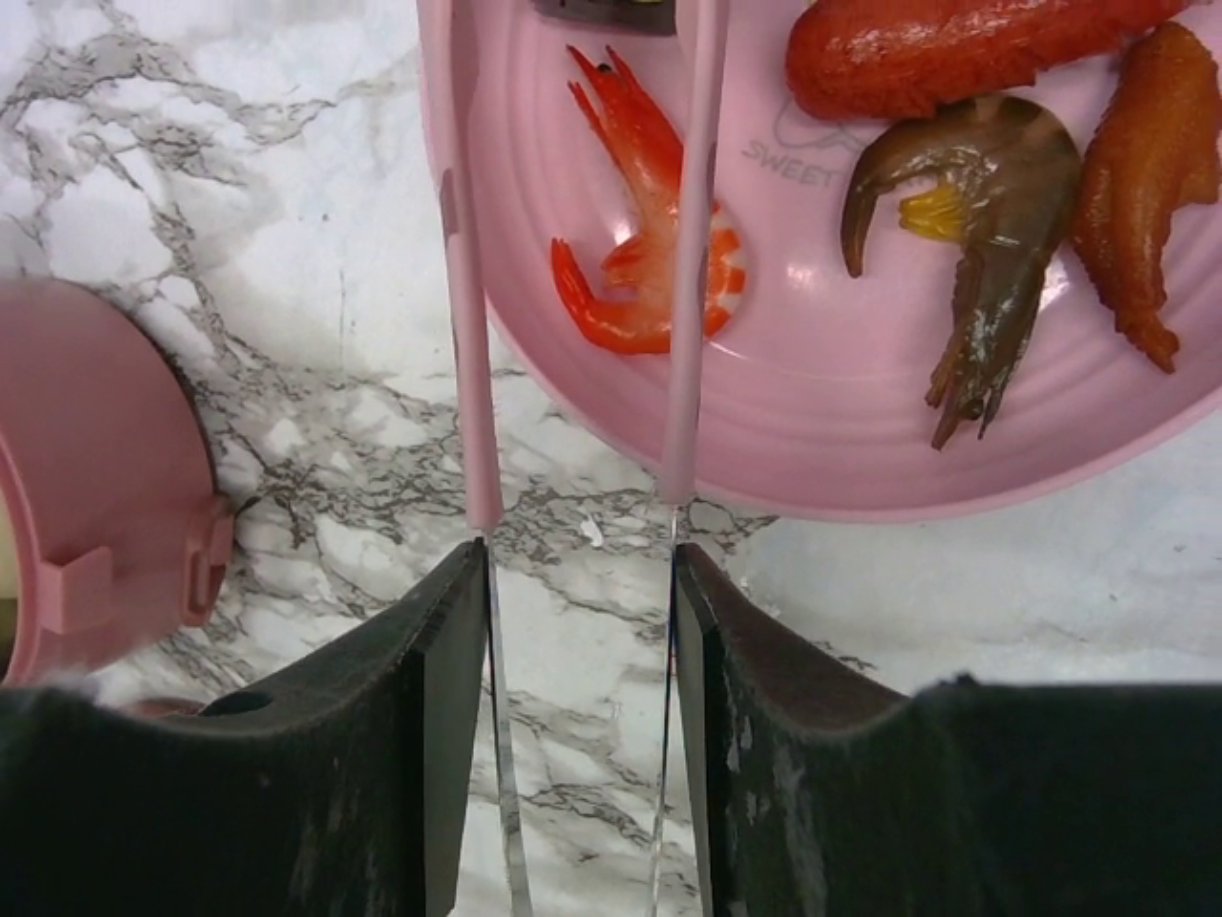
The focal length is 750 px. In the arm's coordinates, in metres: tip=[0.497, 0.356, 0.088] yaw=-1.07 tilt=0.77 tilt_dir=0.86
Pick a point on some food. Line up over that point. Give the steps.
Food: at (1152, 153)
Where the gripper would land: (672, 497)
Offset right in the picture: about 0.101 m
Offset up in the picture: about 0.077 m
Picture right, in the arm's axes = (cos(yaw), sin(yaw)) = (cos(-1.07), sin(-1.07)) = (0.480, -0.877)
Picture up, in the arm's axes = (-sin(yaw), cos(yaw)) = (0.877, 0.480)
Move = offset right * picture right + offset up * picture up = 0.101 * (0.480, -0.877) + 0.077 * (0.877, 0.480) = (0.116, -0.052) m
Target = tip + move = (0.497, 0.356) + (0.116, -0.052) = (0.613, 0.304) m
Length of the move = sqrt(0.116^2 + (-0.052)^2) = 0.127 m
Lined up to begin with (within 0.02 m)? 0.127 >= 0.02, so no
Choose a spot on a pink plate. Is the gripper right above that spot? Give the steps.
Pink plate: at (816, 421)
Where the gripper would land: (672, 497)
Offset right in the picture: about 0.040 m
Offset up in the picture: about 0.023 m
Picture right, in the arm's axes = (cos(yaw), sin(yaw)) = (cos(-1.07), sin(-1.07)) = (0.480, -0.877)
Picture up, in the arm's axes = (-sin(yaw), cos(yaw)) = (0.877, 0.480)
Move = offset right * picture right + offset up * picture up = 0.040 * (0.480, -0.877) + 0.023 * (0.877, 0.480) = (0.039, -0.024) m
Target = tip + move = (0.497, 0.356) + (0.039, -0.024) = (0.536, 0.332) m
Length of the move = sqrt(0.039^2 + (-0.024)^2) = 0.046 m
Lined up (within 0.02 m)? 0.046 >= 0.02, so no
